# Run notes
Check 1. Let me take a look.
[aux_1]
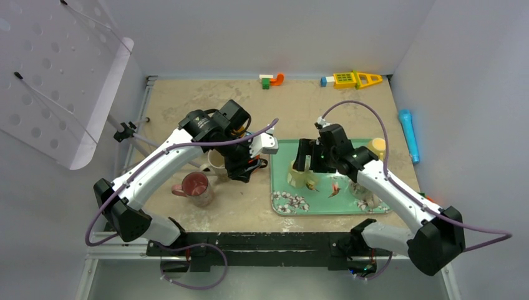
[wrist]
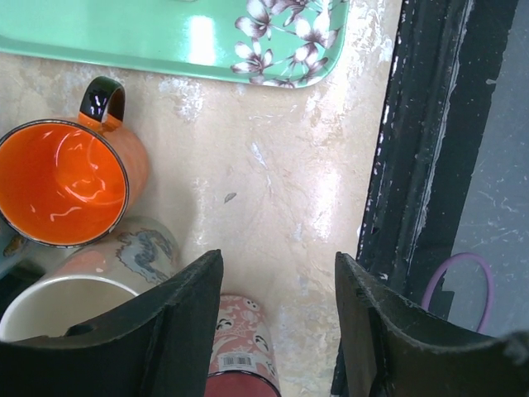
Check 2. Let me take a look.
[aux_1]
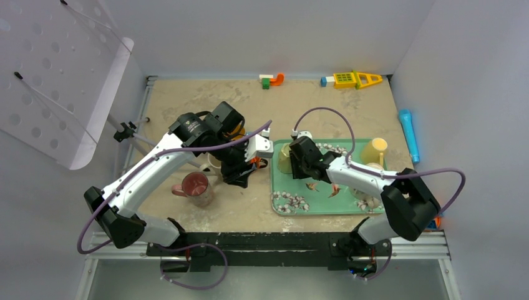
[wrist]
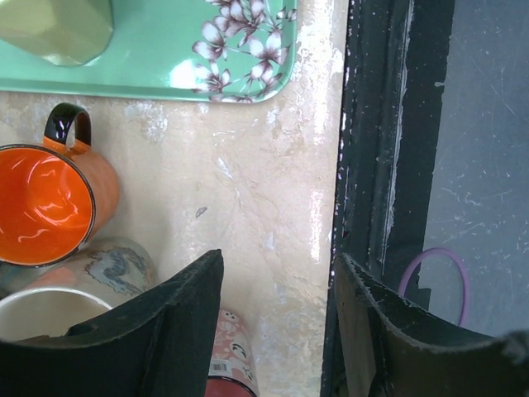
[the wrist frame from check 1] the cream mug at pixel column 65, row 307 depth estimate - 25.6 cm
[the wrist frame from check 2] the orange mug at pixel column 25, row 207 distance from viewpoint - 31.9 cm
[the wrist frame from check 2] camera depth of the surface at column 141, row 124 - 34.4 cm
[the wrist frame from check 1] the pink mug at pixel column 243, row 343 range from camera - 29.8 cm
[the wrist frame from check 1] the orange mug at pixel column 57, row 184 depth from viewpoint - 31.1 cm
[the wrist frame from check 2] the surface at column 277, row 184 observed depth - 37.1 cm
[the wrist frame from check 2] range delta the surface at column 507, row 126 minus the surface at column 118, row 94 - 6.1 cm
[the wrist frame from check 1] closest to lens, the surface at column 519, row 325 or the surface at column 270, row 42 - the surface at column 270, row 42
